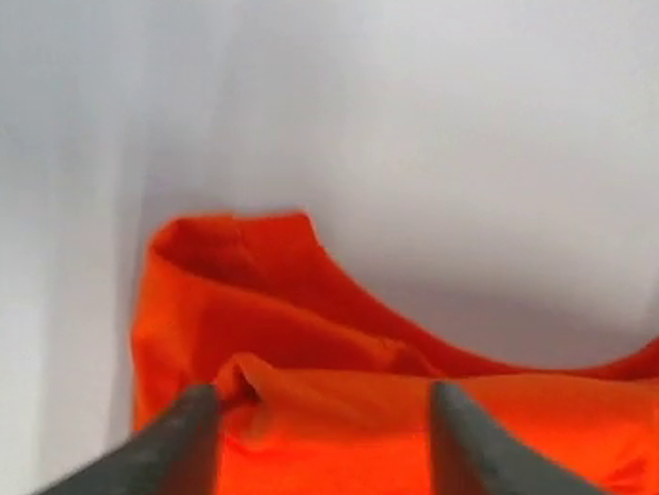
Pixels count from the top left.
Distance of the spot at 155,486 relative to the spot at 560,488? Answer in centimetres. Digits only. -> 5.6
Distance of the spot at 578,94 relative to the spot at 298,467? Answer in centimetres. Digits only. -> 14.7
Distance of the spot at 458,67 relative to the spot at 416,84? Answer in centimetres. Digits only. -> 1.5
From where this photo was taken, how far away is the spot at 560,488? Answer in centimetres. Digits only. -> 9.0
What distance is the spot at 155,486 from the camera at? Answer in centimetres. Digits only. -> 10.3
How far is the spot at 319,111 from where the picture was taken? Answer in centimetres. Digits only. -> 21.4
